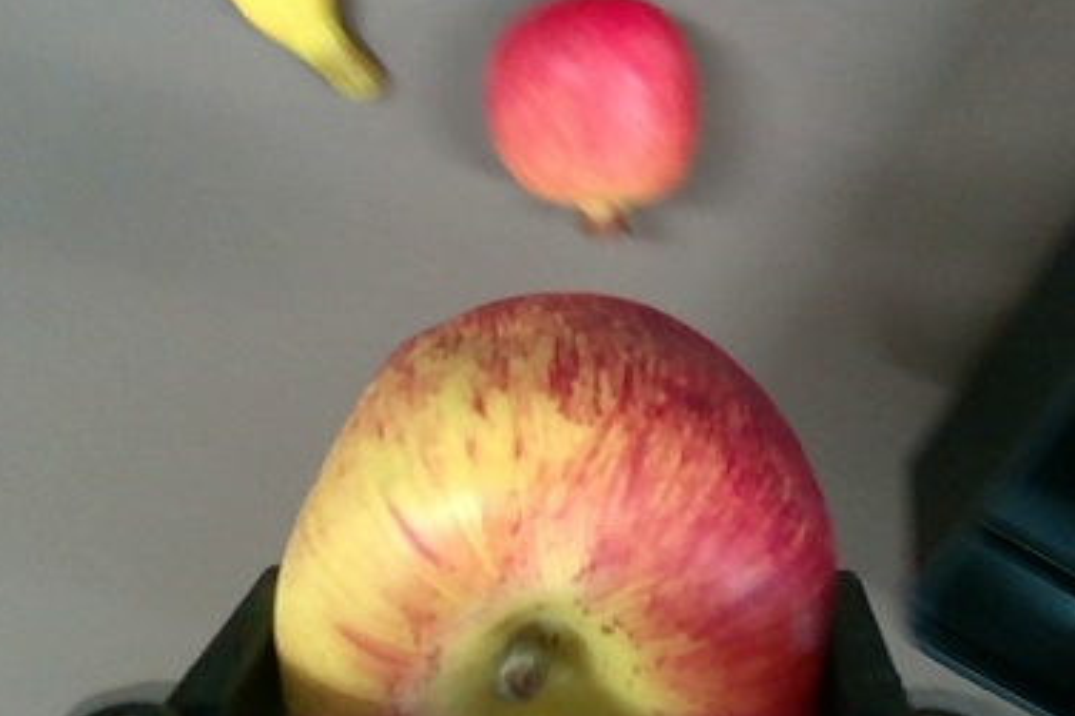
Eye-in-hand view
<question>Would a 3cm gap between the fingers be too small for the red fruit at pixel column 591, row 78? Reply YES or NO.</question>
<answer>YES</answer>
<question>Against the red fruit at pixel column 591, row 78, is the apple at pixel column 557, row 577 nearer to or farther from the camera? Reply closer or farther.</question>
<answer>closer</answer>
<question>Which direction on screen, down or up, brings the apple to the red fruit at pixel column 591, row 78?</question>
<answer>up</answer>
